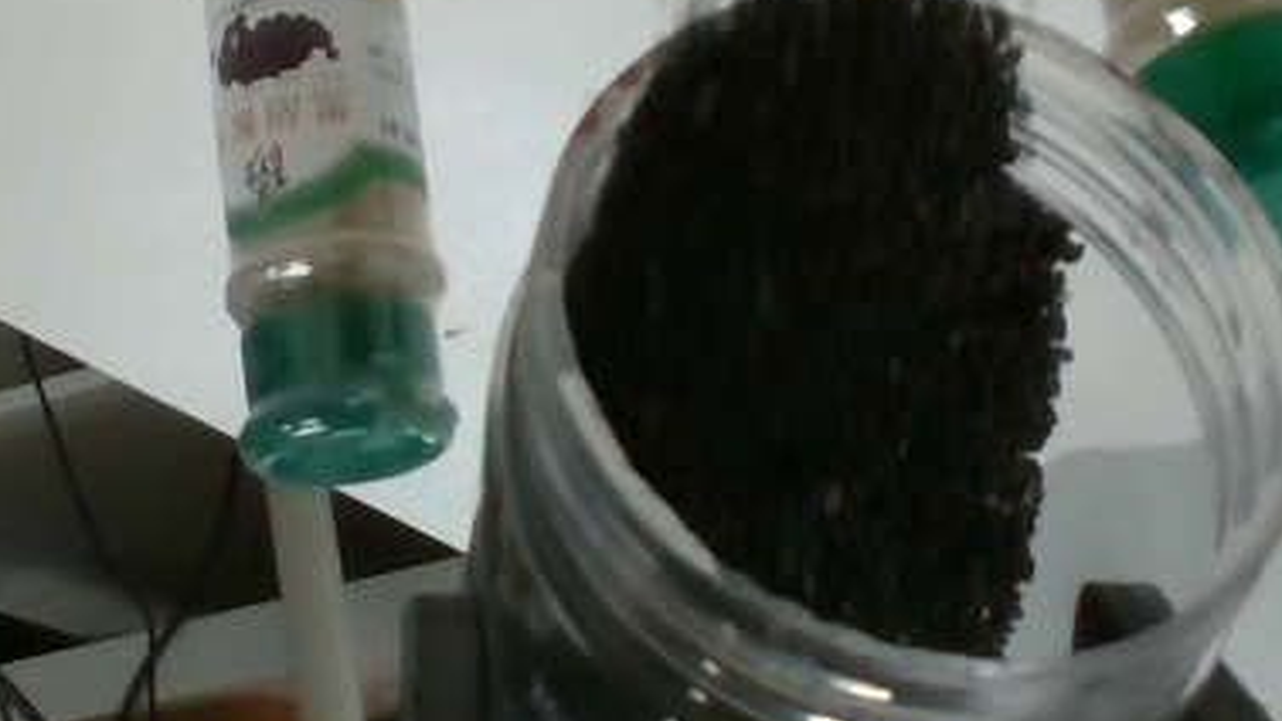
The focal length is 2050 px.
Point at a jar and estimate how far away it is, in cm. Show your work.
Location: (334, 283)
Edge pixels: (223, 186), (423, 169)
Apparent span = sqrt((423 - 223)^2 + (186 - 169)^2) = 201 px
Real span: about 3.4 cm
Distance from the camera = focal length * real span / apparent span = 2050 * 3.4 / 201 = 34.7 cm
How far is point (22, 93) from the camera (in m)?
0.415
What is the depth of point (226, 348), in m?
0.561
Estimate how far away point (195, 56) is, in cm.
41.0
